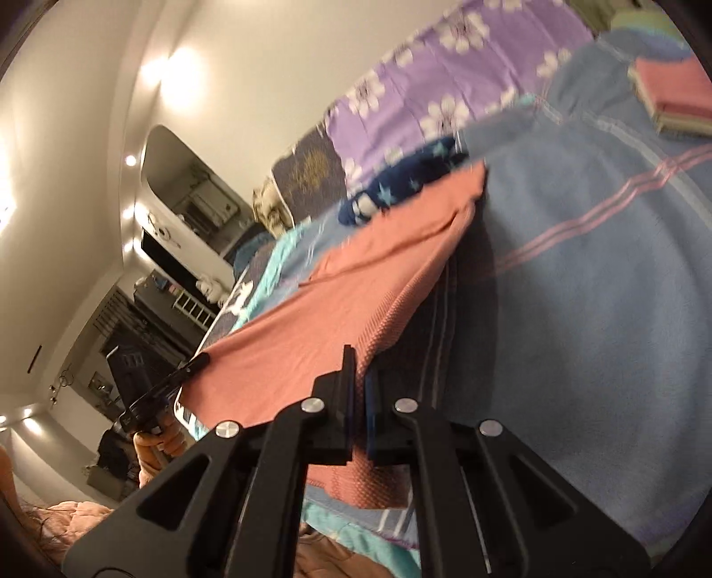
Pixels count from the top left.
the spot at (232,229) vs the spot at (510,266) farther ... the spot at (232,229)
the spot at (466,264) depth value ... 0.304 m
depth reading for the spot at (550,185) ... 0.262 m
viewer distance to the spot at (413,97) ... 1.004 m
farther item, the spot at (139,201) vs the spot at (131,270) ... the spot at (131,270)
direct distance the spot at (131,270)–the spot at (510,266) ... 5.711 m
